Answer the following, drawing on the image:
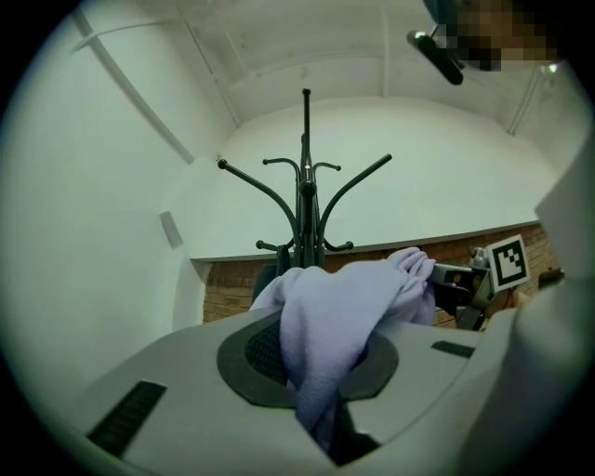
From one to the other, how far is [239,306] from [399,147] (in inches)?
52.04

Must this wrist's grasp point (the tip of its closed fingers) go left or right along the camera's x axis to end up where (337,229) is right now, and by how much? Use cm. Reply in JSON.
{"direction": "right", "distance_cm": 14.7}

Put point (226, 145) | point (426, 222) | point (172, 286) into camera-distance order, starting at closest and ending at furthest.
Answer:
point (426, 222)
point (172, 286)
point (226, 145)

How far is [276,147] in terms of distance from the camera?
92.9 cm

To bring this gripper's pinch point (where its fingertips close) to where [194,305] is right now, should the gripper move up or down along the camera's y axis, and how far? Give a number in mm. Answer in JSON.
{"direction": "down", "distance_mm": 361}

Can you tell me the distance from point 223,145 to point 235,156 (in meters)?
0.318

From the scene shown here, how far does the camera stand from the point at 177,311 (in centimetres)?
56.5

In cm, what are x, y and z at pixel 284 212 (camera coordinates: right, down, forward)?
(-2.5, -4.4, 24.9)

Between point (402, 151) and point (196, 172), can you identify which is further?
point (196, 172)

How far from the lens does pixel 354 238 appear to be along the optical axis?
526mm

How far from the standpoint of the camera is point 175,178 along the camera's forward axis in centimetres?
73.3

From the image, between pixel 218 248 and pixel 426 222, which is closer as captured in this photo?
pixel 426 222

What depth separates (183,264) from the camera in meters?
0.672

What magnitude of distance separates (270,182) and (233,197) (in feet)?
0.816

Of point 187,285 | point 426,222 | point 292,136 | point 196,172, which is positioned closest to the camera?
point 426,222

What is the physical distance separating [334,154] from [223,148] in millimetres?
1094

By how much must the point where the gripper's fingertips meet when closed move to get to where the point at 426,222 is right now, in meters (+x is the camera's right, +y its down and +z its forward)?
(0.528, -0.113, 0.360)

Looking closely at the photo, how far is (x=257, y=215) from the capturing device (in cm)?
69.8

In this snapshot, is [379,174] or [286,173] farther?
[286,173]

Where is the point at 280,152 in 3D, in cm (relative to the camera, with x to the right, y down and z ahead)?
(-13.0, -58.2, 88.2)

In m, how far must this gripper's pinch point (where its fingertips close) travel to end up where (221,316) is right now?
0.825

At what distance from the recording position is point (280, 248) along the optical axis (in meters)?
0.248

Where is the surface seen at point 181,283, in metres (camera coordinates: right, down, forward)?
(-0.665, 0.264, 0.637)

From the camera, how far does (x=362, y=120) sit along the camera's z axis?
865mm

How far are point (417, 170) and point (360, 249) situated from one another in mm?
563

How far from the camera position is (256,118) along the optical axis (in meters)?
1.369

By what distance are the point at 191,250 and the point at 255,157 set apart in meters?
0.782
